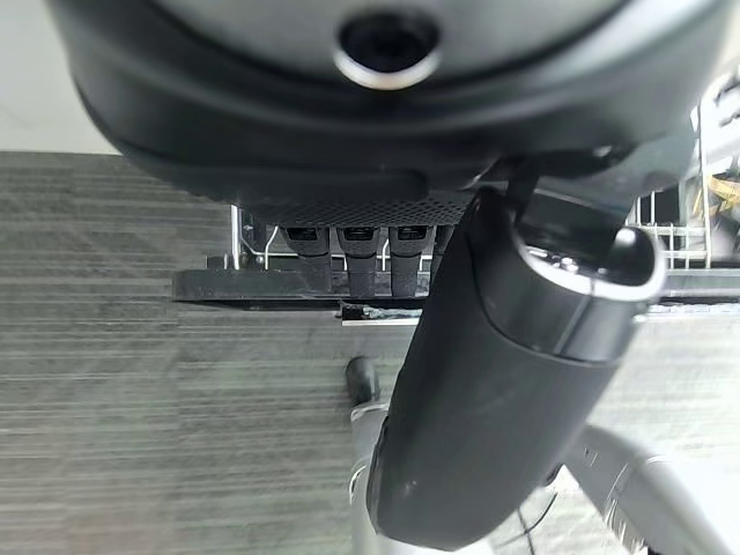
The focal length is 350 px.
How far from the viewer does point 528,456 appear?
66 millimetres

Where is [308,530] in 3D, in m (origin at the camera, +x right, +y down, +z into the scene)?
(-0.172, 0.528, 0.773)

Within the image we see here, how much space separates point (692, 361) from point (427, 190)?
117.6 centimetres

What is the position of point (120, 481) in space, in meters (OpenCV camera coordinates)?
(-0.547, 0.394, 0.720)

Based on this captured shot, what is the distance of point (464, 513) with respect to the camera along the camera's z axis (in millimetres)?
76

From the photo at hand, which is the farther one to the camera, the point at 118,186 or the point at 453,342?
the point at 118,186

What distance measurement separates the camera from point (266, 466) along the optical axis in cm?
75.9

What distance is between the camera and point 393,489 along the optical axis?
0.263 feet

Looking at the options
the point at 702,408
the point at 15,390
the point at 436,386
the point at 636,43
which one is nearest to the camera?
the point at 636,43

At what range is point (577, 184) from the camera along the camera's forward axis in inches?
2.25

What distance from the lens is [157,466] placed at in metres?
0.730

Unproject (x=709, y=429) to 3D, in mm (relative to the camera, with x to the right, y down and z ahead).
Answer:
(857, 368, 919)

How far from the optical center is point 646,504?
0.401 m

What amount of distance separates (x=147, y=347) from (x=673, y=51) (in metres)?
0.872

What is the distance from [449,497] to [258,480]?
2.717 feet

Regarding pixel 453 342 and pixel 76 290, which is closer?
pixel 453 342

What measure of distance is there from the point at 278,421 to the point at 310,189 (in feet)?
2.596

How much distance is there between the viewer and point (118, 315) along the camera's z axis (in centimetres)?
71.2

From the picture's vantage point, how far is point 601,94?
0.159 ft

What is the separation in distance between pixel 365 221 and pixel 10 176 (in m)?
0.961

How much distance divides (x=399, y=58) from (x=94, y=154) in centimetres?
91.3

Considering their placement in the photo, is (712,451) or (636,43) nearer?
(636,43)

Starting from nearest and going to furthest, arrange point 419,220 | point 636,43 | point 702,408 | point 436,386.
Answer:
point 636,43 < point 436,386 < point 419,220 < point 702,408
